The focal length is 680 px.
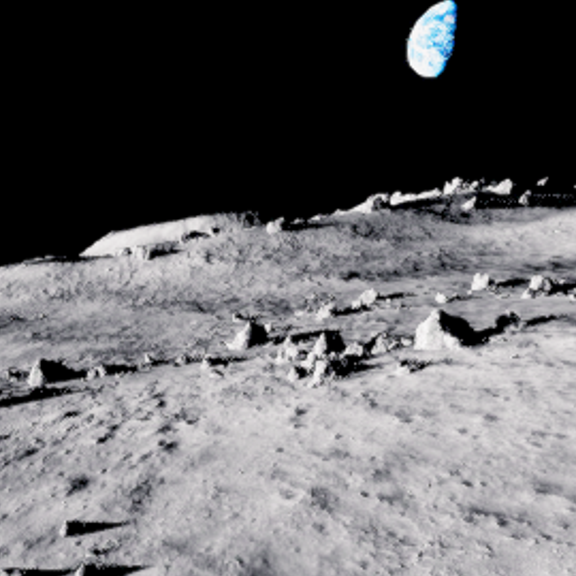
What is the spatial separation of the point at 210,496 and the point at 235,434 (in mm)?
4076

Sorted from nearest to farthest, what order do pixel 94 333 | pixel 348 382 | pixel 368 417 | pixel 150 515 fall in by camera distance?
pixel 150 515 < pixel 368 417 < pixel 348 382 < pixel 94 333

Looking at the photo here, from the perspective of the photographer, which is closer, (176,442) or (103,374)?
(176,442)

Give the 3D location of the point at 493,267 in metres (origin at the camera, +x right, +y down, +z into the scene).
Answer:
(18.43, -1.06, 71.45)

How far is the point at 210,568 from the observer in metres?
8.33

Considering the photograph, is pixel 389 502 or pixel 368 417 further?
pixel 368 417

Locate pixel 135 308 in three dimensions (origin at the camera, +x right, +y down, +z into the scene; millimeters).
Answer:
(-16178, 2278, 71222)

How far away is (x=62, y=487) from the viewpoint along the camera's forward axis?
1302 centimetres

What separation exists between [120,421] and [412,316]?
21.9 m

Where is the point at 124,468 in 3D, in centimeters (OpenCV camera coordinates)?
(-345, 385, 1383)

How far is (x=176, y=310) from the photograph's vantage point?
210 feet

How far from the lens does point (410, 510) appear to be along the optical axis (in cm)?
948

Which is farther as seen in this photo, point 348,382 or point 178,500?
point 348,382

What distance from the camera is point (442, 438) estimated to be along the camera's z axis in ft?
40.7

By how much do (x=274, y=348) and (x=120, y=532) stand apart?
2313 centimetres

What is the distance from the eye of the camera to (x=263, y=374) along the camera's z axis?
23839 millimetres

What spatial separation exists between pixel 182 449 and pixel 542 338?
10.3 m

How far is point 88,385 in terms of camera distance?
2938 centimetres

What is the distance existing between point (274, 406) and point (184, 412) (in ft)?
9.55

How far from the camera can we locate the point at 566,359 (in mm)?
16700

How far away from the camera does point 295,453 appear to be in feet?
42.6

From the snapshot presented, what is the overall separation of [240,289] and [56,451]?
196 ft

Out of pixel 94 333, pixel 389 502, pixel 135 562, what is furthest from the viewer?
pixel 94 333
